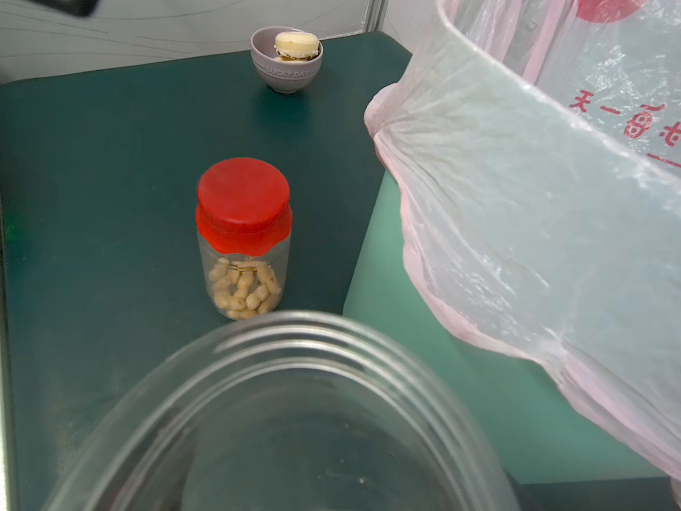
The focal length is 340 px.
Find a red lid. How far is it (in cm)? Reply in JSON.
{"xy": [243, 215], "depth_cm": 23.1}
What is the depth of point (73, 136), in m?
0.446
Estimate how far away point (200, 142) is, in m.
0.479
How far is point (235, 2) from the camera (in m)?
0.631
